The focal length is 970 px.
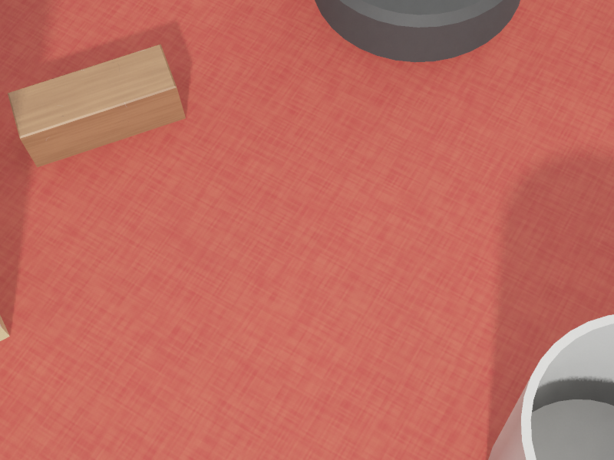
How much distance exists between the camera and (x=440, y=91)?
46.4 cm

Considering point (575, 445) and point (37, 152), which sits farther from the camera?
point (37, 152)

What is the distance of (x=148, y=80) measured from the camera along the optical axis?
44.1 cm

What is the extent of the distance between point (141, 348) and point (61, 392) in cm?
3.8

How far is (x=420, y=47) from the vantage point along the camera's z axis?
45.6 cm

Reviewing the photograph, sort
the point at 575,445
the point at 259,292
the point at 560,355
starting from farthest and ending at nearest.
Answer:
the point at 259,292
the point at 575,445
the point at 560,355

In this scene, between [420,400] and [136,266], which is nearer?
[420,400]

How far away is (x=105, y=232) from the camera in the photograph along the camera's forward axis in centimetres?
43.9

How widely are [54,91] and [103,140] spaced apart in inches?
1.26

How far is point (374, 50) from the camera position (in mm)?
467

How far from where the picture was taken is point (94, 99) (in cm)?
43.8

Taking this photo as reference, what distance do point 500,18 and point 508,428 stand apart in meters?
0.215

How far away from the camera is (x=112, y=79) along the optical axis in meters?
0.442

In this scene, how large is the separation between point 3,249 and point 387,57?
0.201 metres

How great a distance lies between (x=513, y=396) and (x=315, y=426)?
0.083 m

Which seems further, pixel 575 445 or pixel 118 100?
pixel 118 100

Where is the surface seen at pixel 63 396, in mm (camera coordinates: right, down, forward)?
(-102, 70, 406)

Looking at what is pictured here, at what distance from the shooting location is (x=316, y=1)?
0.483 m

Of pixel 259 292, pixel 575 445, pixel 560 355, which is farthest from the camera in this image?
pixel 259 292

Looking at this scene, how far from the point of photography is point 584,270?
1.379 feet

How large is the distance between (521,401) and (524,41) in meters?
0.227

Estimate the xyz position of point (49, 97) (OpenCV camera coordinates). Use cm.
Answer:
(-11.7, -6.0, 43.9)

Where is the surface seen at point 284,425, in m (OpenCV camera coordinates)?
(-0.009, 0.080, 0.397)
